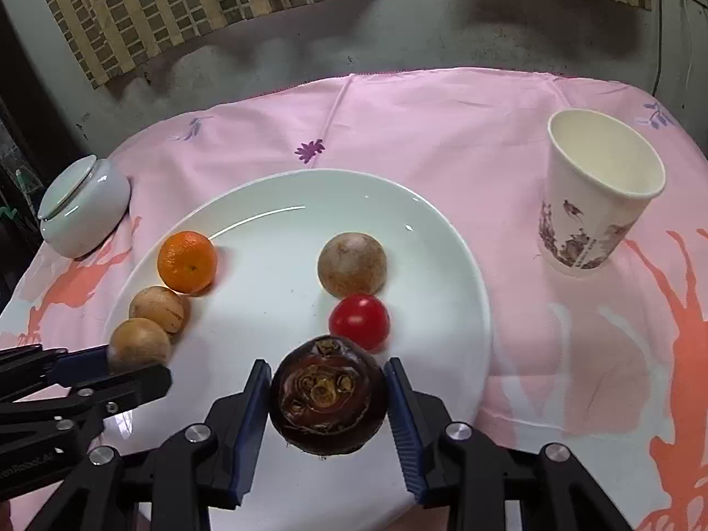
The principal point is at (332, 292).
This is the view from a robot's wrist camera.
[request] in camera coordinates (x forward, y left, z up), what is the position of the paper cup? use mm.
[reply] [148, -167, 66]
